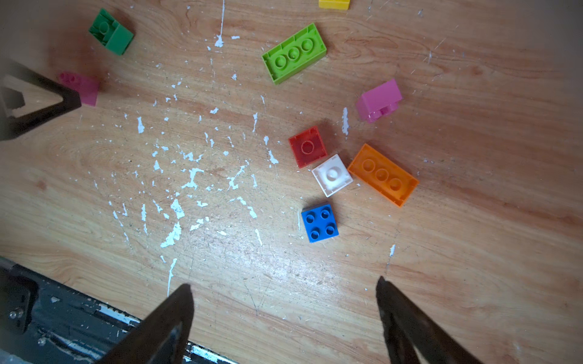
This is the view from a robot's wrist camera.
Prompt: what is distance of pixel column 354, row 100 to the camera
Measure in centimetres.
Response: Close to 22.4 cm.

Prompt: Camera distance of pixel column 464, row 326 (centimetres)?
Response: Roughly 21.3 cm from the viewpoint.

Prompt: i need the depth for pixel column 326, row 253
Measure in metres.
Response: Looks like 0.232 m.

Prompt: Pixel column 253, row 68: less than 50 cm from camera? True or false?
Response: true

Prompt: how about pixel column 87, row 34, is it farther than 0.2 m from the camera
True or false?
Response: true

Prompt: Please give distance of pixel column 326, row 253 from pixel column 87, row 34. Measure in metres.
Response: About 0.406 m apart.

